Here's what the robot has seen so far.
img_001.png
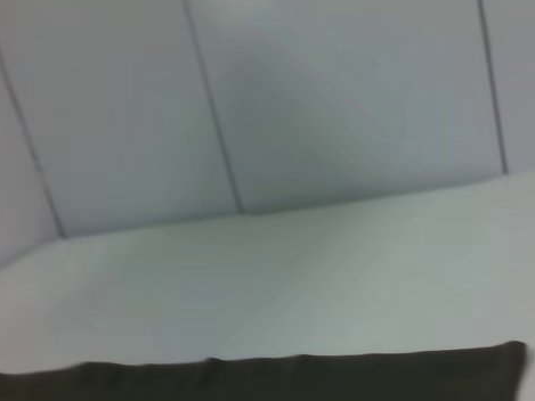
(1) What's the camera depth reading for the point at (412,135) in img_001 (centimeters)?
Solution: 91.9 cm
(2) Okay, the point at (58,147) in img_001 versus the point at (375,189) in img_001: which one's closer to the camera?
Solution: the point at (375,189) in img_001
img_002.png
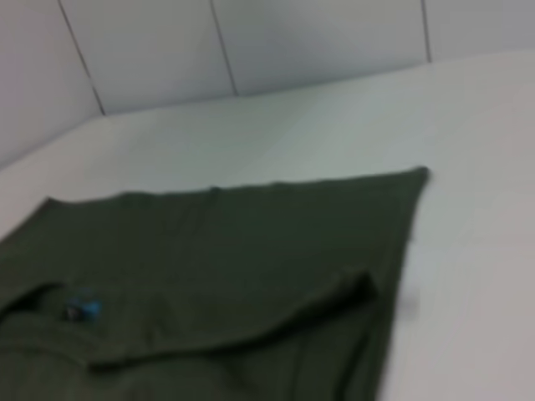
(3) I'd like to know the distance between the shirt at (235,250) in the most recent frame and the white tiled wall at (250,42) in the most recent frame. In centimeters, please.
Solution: 62.5 cm
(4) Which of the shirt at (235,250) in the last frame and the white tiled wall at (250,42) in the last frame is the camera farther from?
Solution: the white tiled wall
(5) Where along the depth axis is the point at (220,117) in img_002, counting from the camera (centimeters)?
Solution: 94.9 cm
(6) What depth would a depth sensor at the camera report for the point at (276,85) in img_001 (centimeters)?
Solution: 96.7 cm
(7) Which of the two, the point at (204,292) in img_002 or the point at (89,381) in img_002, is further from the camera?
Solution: the point at (204,292) in img_002
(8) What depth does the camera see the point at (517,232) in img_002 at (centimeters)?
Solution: 39.5 cm
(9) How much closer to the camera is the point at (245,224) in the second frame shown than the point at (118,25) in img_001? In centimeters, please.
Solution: 51.6 cm
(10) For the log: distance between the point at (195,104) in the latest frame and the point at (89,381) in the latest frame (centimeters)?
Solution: 80.5 cm
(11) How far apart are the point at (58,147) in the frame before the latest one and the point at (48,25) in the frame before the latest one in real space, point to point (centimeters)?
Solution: 19.8 cm
